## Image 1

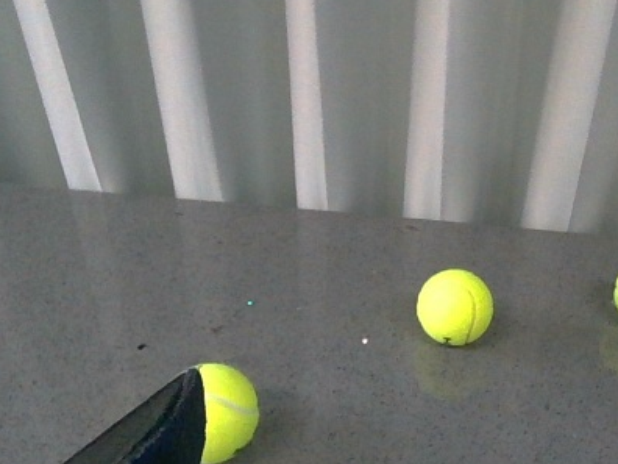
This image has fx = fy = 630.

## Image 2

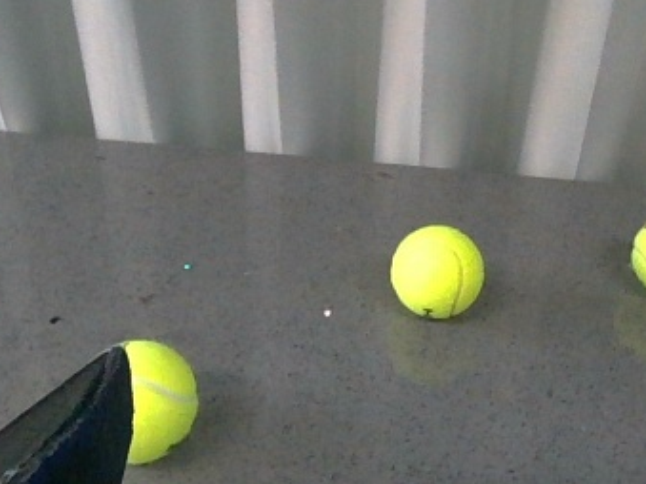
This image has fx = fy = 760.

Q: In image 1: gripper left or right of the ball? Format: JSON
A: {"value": "left"}
